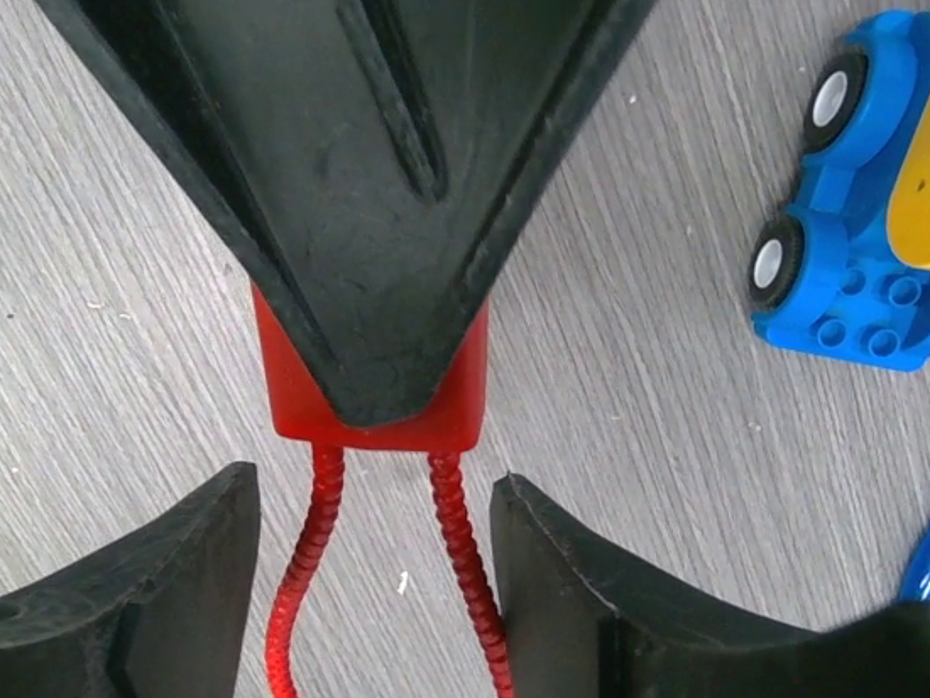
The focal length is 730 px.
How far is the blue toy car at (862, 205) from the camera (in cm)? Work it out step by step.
True size ≈ 9.4 cm
Endpoints: (845, 44), (880, 365)
Size in the image = √((880 − 845)² + (365 − 44)²) = 323 px
Depth = focal length × true size / size in the image = 730 × 9.4 / 323 = 21.2 cm
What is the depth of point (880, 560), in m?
0.265
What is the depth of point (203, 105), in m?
0.076
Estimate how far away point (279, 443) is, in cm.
26.3
